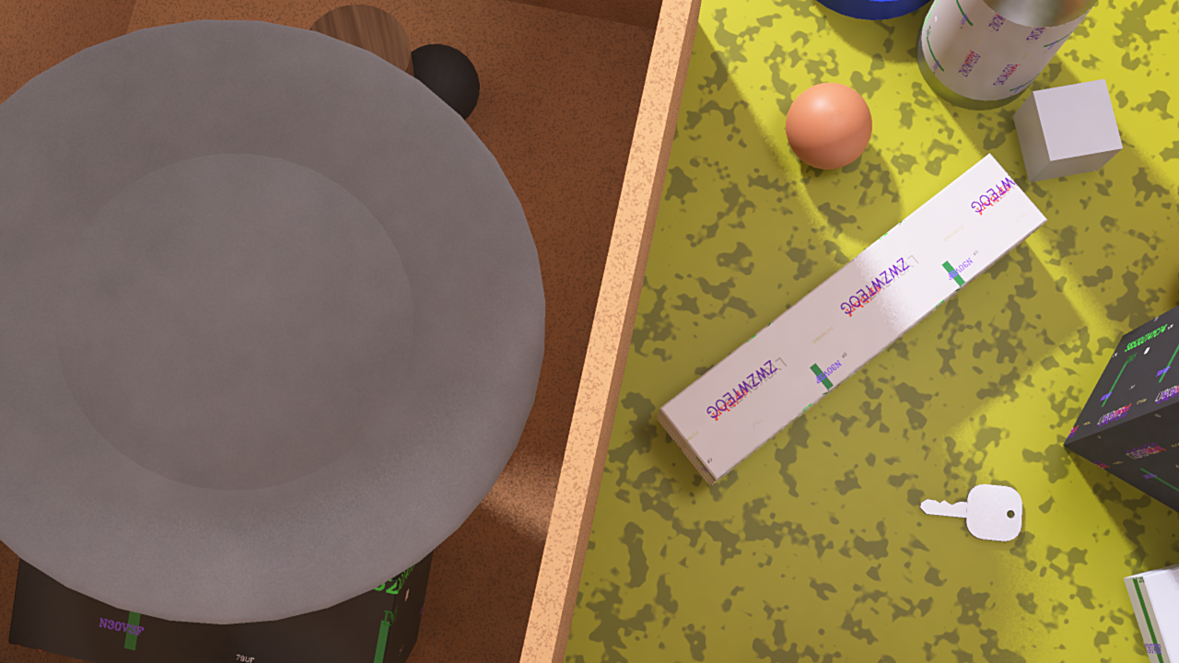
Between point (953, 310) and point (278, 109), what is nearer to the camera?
point (278, 109)

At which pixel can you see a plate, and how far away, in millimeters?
(251, 321), 546 millimeters

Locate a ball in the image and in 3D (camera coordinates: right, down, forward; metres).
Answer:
[829, 125], at (0.116, -0.100, 0.718)

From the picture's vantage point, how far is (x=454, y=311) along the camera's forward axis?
0.558 meters

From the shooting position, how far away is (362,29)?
69.4 centimetres

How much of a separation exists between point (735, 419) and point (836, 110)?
0.159m

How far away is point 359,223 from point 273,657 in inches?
7.66

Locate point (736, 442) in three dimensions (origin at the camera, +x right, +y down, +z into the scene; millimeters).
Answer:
(69, 52, 692)

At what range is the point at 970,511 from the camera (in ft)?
2.362

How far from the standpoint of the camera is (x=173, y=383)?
545 mm

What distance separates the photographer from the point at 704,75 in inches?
30.21

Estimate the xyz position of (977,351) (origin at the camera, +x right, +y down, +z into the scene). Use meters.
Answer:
(0.194, 0.010, 0.739)

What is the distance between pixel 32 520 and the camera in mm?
533

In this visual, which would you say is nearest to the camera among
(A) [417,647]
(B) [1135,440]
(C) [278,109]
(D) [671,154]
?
(C) [278,109]

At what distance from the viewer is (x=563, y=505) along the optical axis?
0.506 m

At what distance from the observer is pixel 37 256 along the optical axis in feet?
1.700

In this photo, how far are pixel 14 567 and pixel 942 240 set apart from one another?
0.475m

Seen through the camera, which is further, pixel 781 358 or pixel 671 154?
pixel 671 154

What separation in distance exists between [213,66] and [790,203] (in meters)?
0.338
